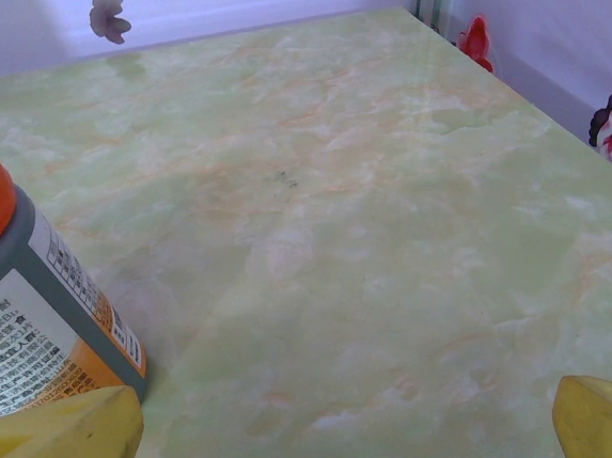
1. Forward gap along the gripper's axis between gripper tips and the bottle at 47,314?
2.2 centimetres
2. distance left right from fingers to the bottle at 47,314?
left: 7.9 centimetres
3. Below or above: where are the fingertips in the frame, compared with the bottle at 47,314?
below
